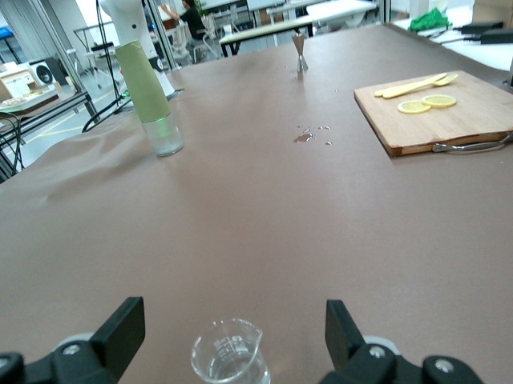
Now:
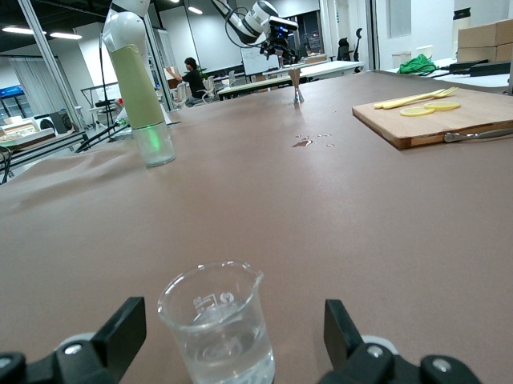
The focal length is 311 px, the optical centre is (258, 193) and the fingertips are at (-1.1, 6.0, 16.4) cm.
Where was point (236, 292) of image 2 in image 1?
[243, 337]
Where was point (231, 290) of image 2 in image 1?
[240, 334]
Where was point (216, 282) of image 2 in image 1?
[229, 332]
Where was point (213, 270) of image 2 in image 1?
[226, 324]
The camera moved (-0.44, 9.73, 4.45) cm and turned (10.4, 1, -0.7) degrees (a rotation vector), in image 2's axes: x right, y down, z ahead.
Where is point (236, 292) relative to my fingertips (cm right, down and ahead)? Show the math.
Match in image 1: (243, 337)
Lens distortion: small
With the camera's turn undone = (243, 337) rotated by (-10.4, -1, 0.7) degrees = (233, 413)
Disparity in y = 413 - 292 = 121 px
Pixels from centre = 413 - 193 = 220 px
Depth = (focal length × move down - pixels from centre × move ahead) / disparity = (311 × 9.73 - 220 × 4.45) / 121 = (3026.03 - 979) / 121 = 2047.03 / 121 = 16.9 cm
Right of the camera = (x - centre x) × depth / focal length = (236 - 258) × 16.9 / 311 = -1.2 cm
Down from the camera = (y - centre y) × depth / focal length = (292 - 193) × 16.9 / 311 = 5.4 cm
Offset = (right, down, depth) - fingertips = (-1.2, 5.4, 16.9) - (-1.1, 6.0, 16.4) = (-0.1, -0.6, 0.5) cm
Between the fingers? maybe
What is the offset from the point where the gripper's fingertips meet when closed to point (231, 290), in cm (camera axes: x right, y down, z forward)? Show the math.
Match in image 1: (240, 334)
Lens distortion: small
With the camera's turn undone = (240, 334) rotated by (-10.4, -1, 0.7) degrees = (230, 409)
Disparity in y = 409 - 290 = 119 px
Pixels from centre = 409 - 193 = 216 px
Depth = (focal length × move down - pixels from centre × move ahead) / disparity = (311 × 9.73 - 216 × 4.45) / 119 = (3026.03 - 961.2) / 119 = 2064.83 / 119 = 17.4 cm
Right of the camera = (x - centre x) × depth / focal length = (231 - 258) × 17.4 / 311 = -1.5 cm
Down from the camera = (y - centre y) × depth / focal length = (290 - 193) × 17.4 / 311 = 5.4 cm
Offset = (right, down, depth) - fingertips = (-1.5, 5.4, 17.4) - (-1.1, 6.0, 16.4) = (-0.4, -0.6, 1.0) cm
Between the fingers? maybe
